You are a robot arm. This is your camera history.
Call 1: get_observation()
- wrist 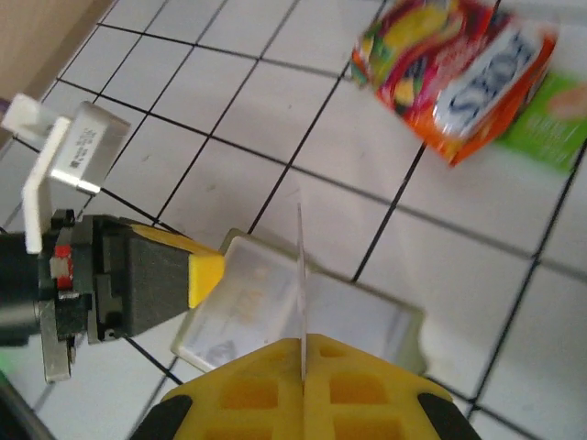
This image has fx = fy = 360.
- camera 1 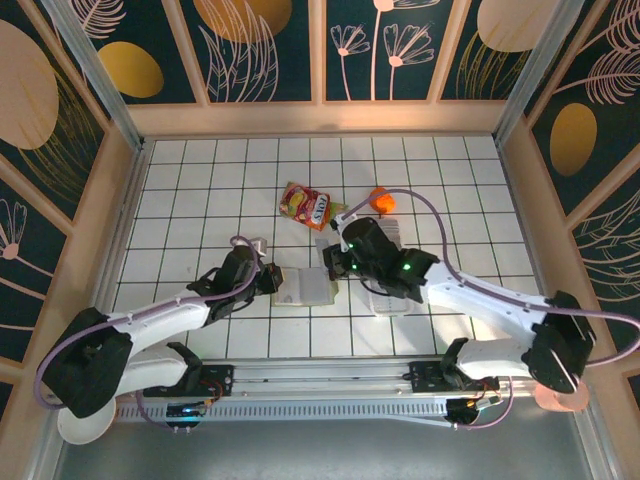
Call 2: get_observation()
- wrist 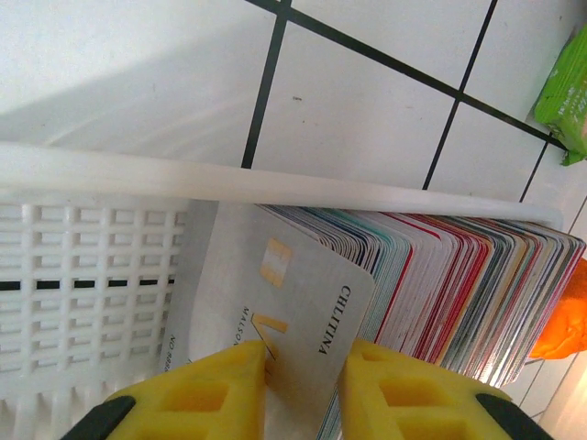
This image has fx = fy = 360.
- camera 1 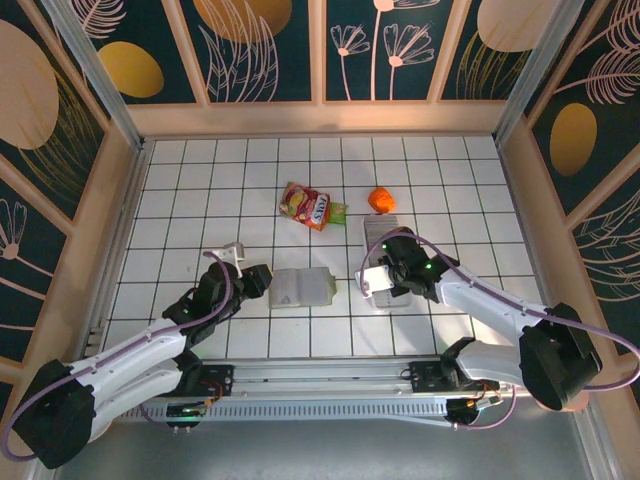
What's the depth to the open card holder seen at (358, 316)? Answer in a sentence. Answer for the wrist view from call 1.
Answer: The range from the camera to the open card holder seen at (358, 316) is 0.246 m.
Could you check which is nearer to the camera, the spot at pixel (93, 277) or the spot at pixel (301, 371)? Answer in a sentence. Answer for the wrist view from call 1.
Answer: Out of the spot at pixel (93, 277) and the spot at pixel (301, 371), closest to the camera is the spot at pixel (301, 371).
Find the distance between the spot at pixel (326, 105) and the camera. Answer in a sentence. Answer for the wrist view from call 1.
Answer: The range from the camera to the spot at pixel (326, 105) is 0.330 m.
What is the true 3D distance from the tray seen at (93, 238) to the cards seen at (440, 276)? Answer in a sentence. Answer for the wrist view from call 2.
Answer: The 3D distance between the tray seen at (93, 238) and the cards seen at (440, 276) comes to 0.109 m.
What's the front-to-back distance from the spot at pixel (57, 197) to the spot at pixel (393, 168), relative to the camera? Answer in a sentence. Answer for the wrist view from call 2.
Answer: The depth gap between the spot at pixel (57, 197) and the farther spot at pixel (393, 168) is 0.064 m.
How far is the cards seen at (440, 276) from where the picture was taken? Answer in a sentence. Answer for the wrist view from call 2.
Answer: The z-distance from the camera to the cards seen at (440, 276) is 0.115 m.
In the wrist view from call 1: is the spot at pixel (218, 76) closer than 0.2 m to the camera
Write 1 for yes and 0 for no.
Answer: 0
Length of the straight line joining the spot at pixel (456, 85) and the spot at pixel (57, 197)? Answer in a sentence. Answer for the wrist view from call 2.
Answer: The distance separating the spot at pixel (456, 85) and the spot at pixel (57, 197) is roughly 0.167 m.
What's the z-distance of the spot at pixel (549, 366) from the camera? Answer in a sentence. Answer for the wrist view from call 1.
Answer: The range from the camera to the spot at pixel (549, 366) is 0.210 m.
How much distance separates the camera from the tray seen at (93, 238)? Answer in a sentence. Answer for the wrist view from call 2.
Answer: Seen from the camera, the tray seen at (93, 238) lies at a depth of 0.111 m.
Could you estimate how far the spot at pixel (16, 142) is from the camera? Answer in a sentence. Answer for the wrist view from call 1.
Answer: In camera coordinates, the spot at pixel (16, 142) has a depth of 0.476 m.
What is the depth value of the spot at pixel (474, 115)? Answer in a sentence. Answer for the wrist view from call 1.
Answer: The range from the camera to the spot at pixel (474, 115) is 0.242 m.
